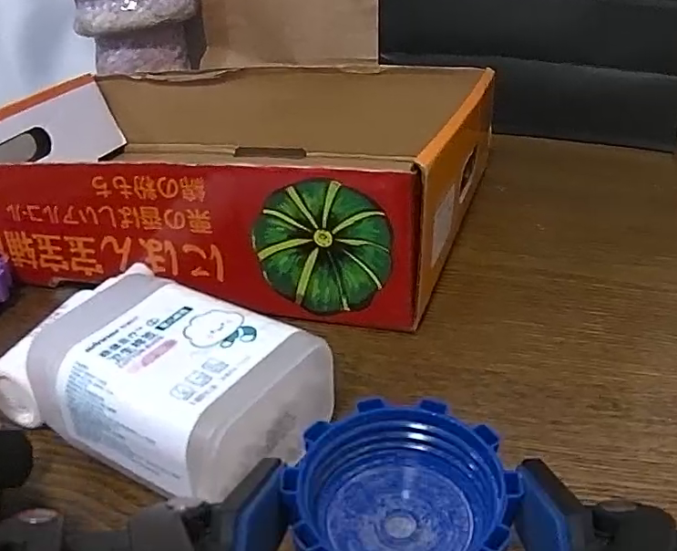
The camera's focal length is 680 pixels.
Range to the surface at [497, 254]? -> 34 cm.
Estimate how far from the lens the blue cap seen at [402, 514] is. -> 14 cm.
I'd like the distance from the camera to the wooden table seen at [675, 313]. -> 28 cm.
How far away does the surface at [132, 224] sit from the point where this was shot? -> 29 cm.
At what distance from the camera does the surface at [7, 89] appear? -> 87 cm.
Depth-wise, which is further back, the surface at [265, 222] or the surface at [29, 371]? -> The surface at [265, 222].
I'd like the distance from the camera to the surface at [319, 132]. -> 49 cm.
What depth does the camera see the surface at [215, 536] at? -> 10 cm.
